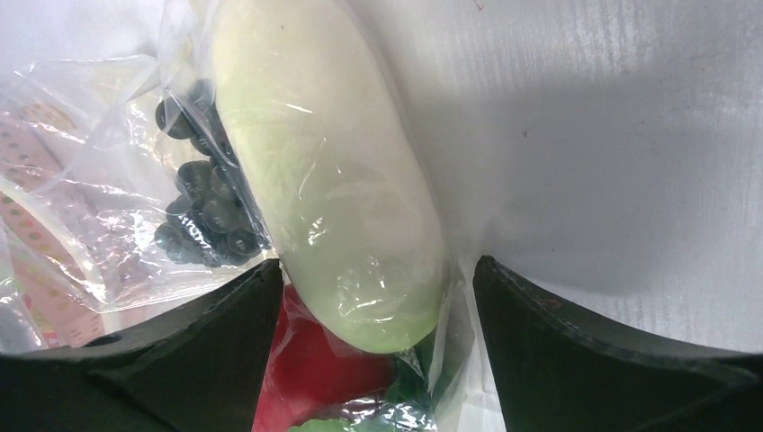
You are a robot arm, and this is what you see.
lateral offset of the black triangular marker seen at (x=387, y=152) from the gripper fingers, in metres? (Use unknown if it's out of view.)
unknown
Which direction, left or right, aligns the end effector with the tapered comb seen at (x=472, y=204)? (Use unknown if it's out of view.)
unknown
I want to know the distance between the gripper fingertips and the white vegetable seen at (x=325, y=180). Use metres. (Use unknown if it's out of view.)
0.040 m
